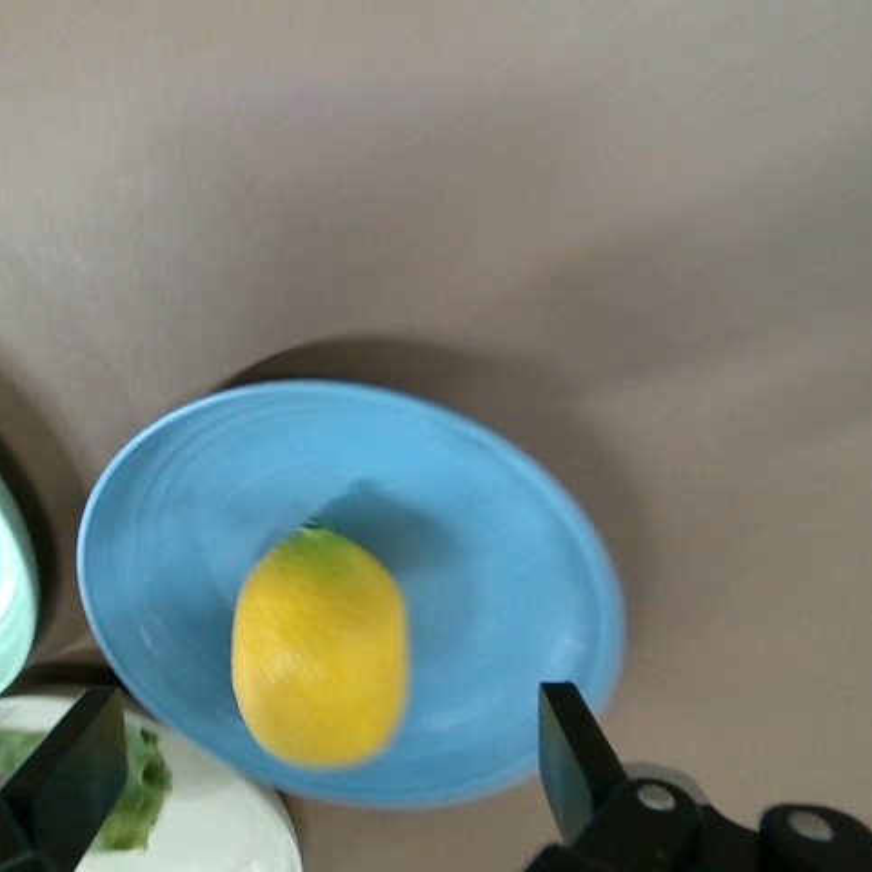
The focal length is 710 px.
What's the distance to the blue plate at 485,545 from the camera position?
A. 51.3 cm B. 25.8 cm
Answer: B
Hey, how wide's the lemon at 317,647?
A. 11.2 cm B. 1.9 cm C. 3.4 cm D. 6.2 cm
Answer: D
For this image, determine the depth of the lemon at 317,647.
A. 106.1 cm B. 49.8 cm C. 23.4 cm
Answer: C
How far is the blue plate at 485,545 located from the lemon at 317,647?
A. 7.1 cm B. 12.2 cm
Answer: A
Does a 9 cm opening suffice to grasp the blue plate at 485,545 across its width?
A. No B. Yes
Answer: A
